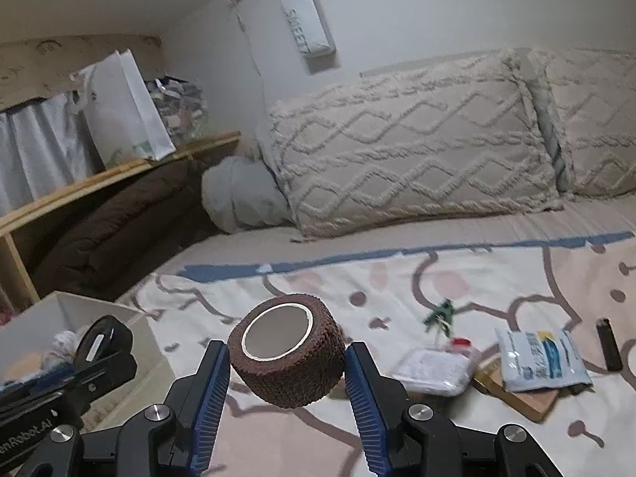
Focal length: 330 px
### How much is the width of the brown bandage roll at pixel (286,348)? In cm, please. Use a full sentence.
To grasp the brown bandage roll at pixel (286,348), the gripper must open about 4.0 cm.

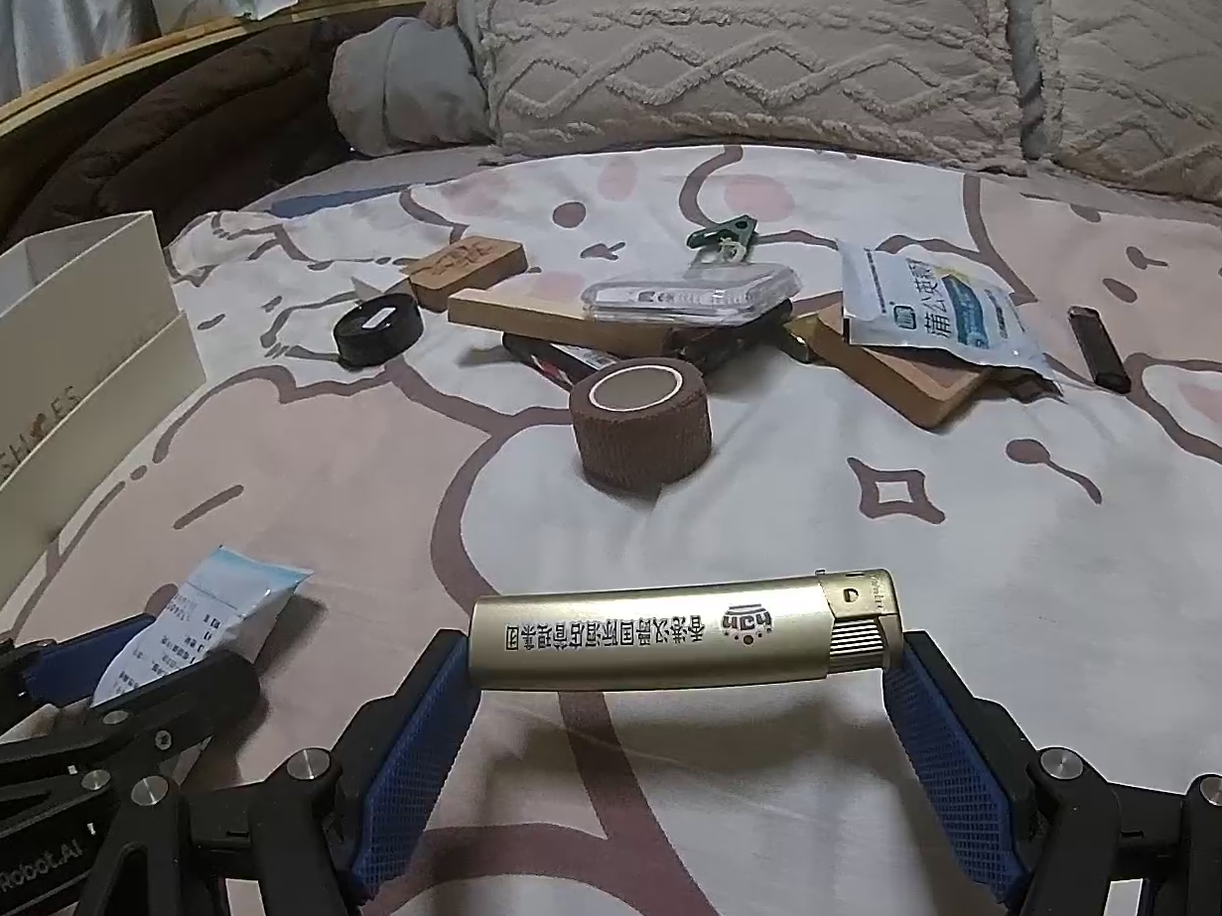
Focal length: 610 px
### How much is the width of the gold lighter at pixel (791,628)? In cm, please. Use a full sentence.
To grasp the gold lighter at pixel (791,628), the gripper must open about 1.8 cm.

